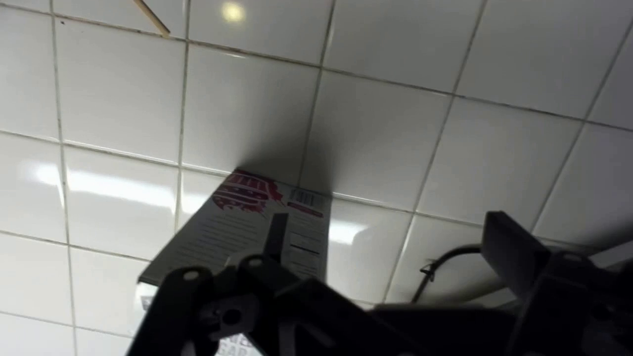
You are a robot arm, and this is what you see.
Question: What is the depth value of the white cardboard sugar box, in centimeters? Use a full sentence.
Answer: The camera depth at the white cardboard sugar box is 25.4 centimetres.

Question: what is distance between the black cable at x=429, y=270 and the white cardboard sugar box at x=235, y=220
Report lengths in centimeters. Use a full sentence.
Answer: In the real scene, the black cable at x=429, y=270 and the white cardboard sugar box at x=235, y=220 are separated by 20.9 centimetres, point to point.

